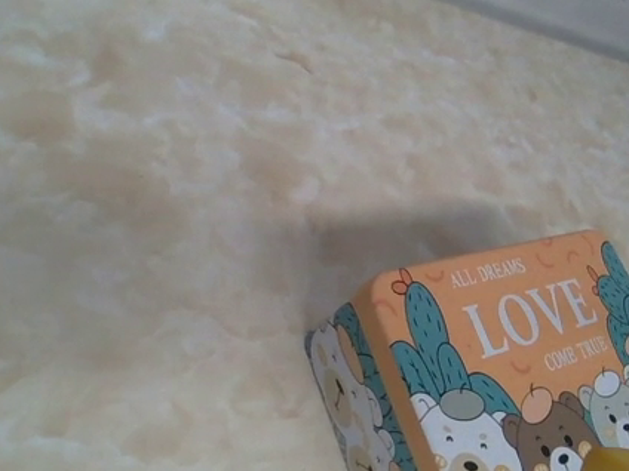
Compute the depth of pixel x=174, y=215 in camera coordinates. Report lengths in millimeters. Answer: Approximately 310mm
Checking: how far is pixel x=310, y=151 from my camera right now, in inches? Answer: Approximately 14.7in
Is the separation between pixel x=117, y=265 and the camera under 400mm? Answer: Yep
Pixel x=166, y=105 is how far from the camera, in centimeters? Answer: Approximately 34.1cm
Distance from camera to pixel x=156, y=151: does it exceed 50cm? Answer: Nope
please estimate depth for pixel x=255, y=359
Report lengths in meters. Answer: Approximately 0.292m
